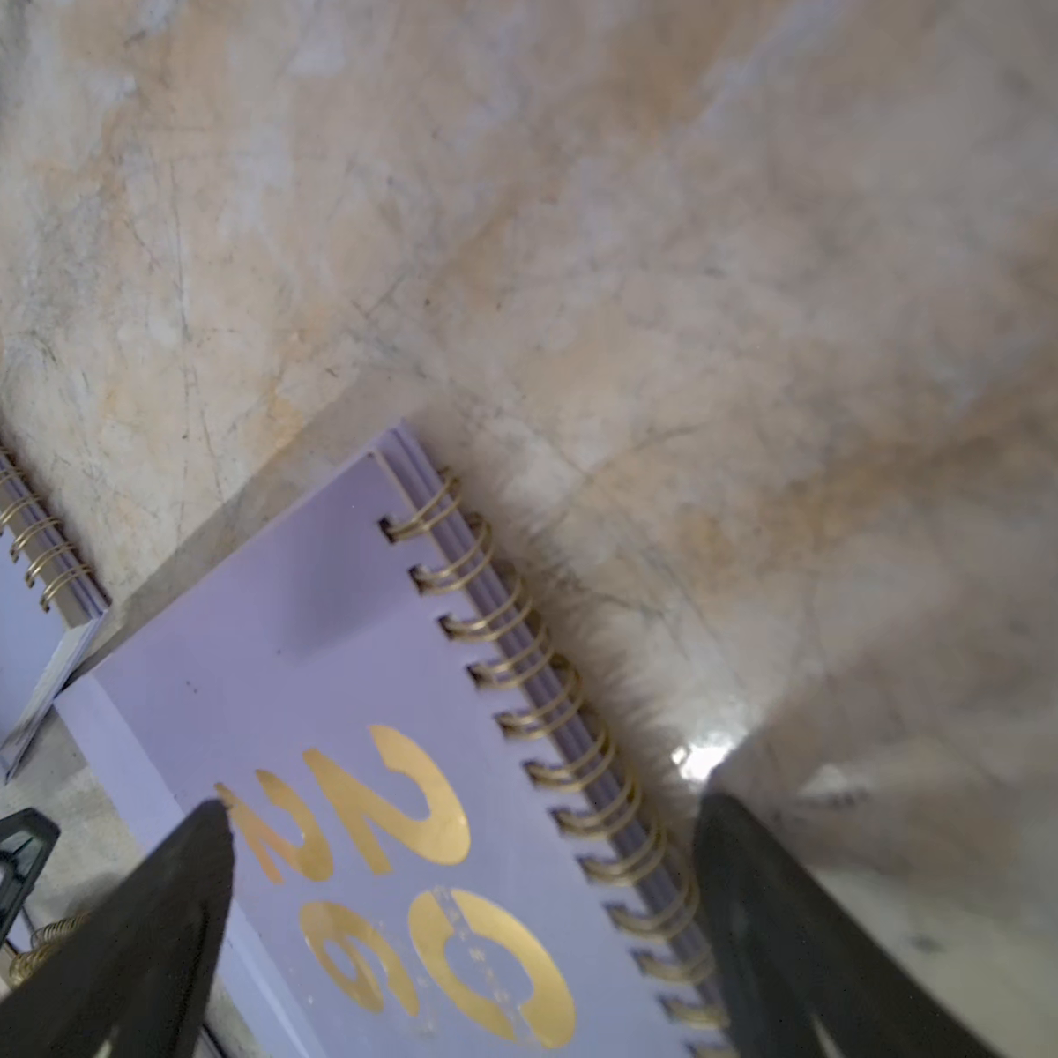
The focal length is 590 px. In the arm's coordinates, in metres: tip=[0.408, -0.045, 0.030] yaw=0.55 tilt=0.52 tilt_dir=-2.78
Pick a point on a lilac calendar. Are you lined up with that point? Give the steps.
Lilac calendar: pixel (371, 715)
Where the gripper would land: (490, 810)
Offset right in the image ≈ -0.024 m
Offset up in the image ≈ 0.009 m
Image right, in the arm's axes = (cos(yaw), sin(yaw)) = (cos(0.55), sin(0.55)) = (0.853, 0.523)
Image up, in the arm's axes = (-sin(yaw), cos(yaw)) = (-0.523, 0.853)
Move = offset right · image right + offset up · image up = -0.024 · (0.853, 0.523) + 0.009 · (-0.523, 0.853) = (-0.025, -0.005) m
New position = tip + move = (0.408, -0.045) + (-0.025, -0.005) = (0.383, -0.050) m
Length of the move = √((-0.025)² + (-0.005)²) = 0.025 m
Lined up (within 0.02 m)? 0.025 ≥ 0.02, so no
